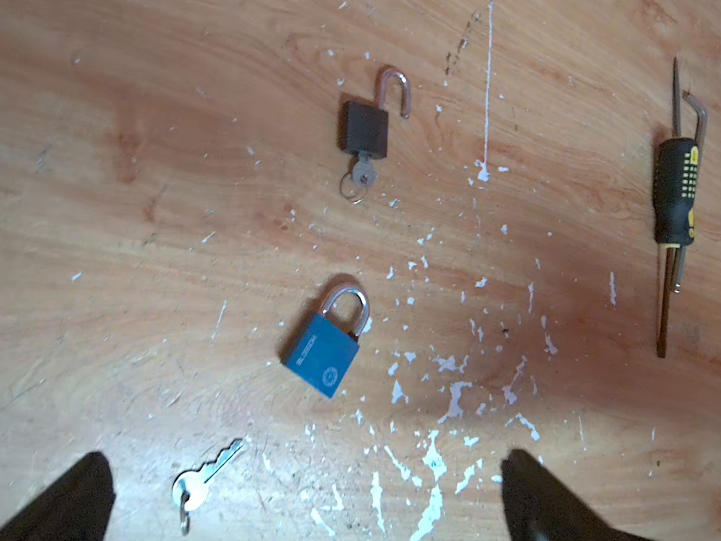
In the pointing direction, the distance still to close between the jaws and the dark padlock at 367,119 is 195 mm.
In the pointing direction, the distance still to close between the jaws and the blue padlock at 319,357 is 118 mm.
The arm's lateral step to align the jaws with the blue padlock at 319,357 is 12 mm to the right.
Relative to the gripper, the dark padlock at 367,119 is on the right.
